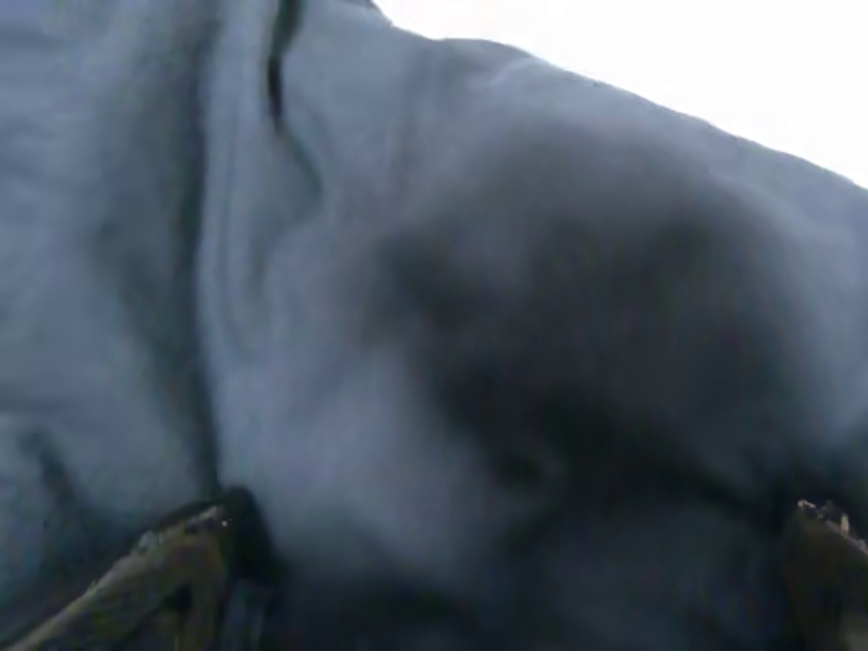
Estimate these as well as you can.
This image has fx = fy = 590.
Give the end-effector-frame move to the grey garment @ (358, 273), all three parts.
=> 24 mm left, 38 mm up and 19 mm forward in the gripper frame.
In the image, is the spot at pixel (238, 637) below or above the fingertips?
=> In the image, the spot at pixel (238, 637) is below the fingertips.
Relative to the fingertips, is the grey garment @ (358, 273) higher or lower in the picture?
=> The grey garment @ (358, 273) is higher in the picture.
